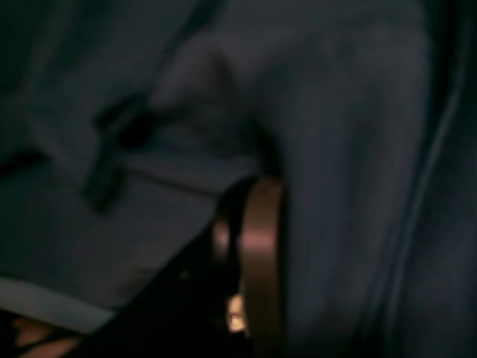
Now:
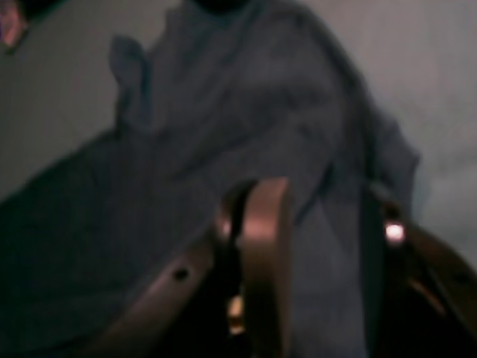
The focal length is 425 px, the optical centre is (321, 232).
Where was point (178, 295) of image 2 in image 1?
on the gripper
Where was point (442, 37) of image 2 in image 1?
out of view
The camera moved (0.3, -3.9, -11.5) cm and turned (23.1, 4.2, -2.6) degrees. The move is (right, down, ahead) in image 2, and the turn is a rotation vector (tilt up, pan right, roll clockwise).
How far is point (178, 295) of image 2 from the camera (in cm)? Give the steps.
Same point in image 1: it moves with the camera, so can't triangulate
Estimated depth: about 7.4 cm
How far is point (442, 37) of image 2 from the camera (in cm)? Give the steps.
Same point in image 1: out of view, so can't triangulate
Estimated depth: about 26.2 cm
